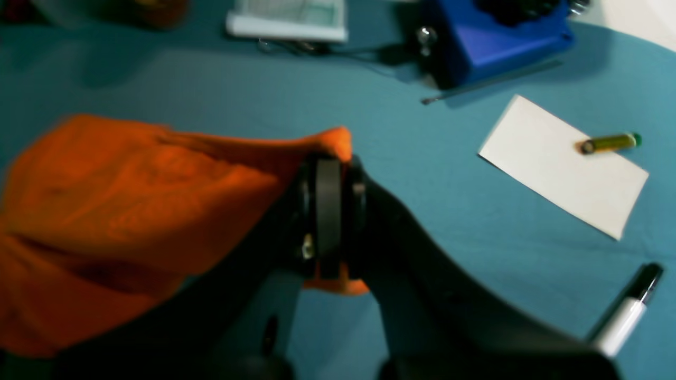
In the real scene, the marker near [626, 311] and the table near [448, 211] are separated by 0.158m, point to point.
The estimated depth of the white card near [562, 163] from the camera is 0.269m.
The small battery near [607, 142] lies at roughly 0.261m from the camera.
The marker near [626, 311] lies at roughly 0.229m from the camera.
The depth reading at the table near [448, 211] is 0.261m.
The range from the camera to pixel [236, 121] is 0.280m.
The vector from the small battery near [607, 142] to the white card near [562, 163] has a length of 0.042m.
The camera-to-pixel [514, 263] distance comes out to 0.251m.
